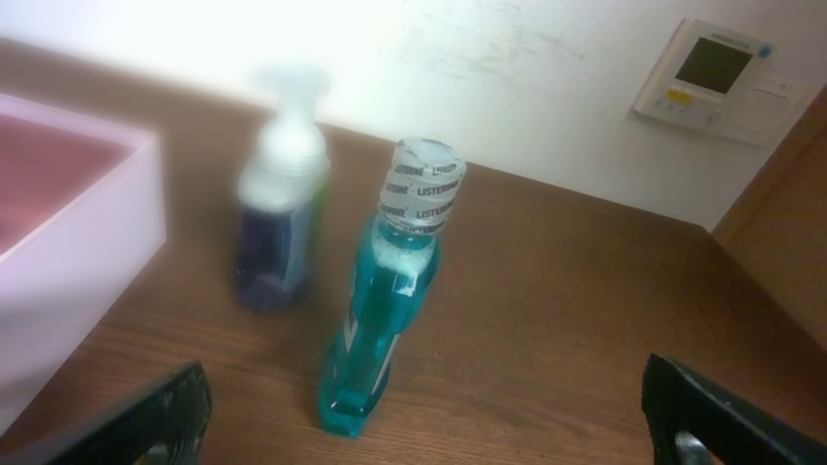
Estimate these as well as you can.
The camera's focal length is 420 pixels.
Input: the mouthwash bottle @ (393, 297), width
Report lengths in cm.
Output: 3.3 cm
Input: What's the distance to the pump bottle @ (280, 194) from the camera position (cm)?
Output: 25.2 cm
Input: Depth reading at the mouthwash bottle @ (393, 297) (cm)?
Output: 17.9 cm
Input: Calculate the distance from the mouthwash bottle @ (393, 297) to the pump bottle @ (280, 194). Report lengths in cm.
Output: 11.3 cm
